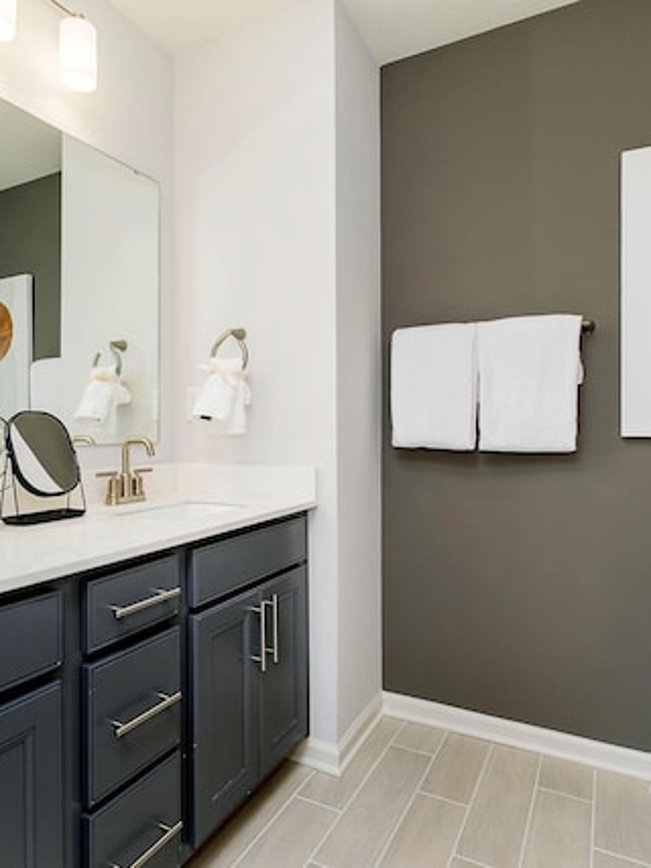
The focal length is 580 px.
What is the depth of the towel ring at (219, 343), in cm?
200.2
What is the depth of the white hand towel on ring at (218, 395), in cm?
190.4
